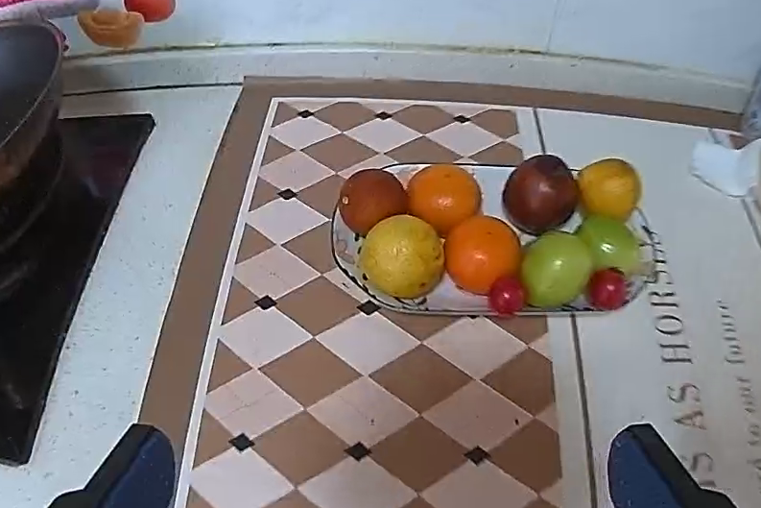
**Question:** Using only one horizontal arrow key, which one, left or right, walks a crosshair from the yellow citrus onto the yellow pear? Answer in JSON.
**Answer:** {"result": "right"}

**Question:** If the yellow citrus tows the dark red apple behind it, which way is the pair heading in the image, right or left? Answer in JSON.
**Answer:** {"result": "left"}

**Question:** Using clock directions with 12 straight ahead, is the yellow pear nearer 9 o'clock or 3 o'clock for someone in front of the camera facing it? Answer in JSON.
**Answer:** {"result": "9 o'clock"}

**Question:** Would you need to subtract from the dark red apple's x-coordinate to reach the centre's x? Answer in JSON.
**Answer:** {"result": "yes"}

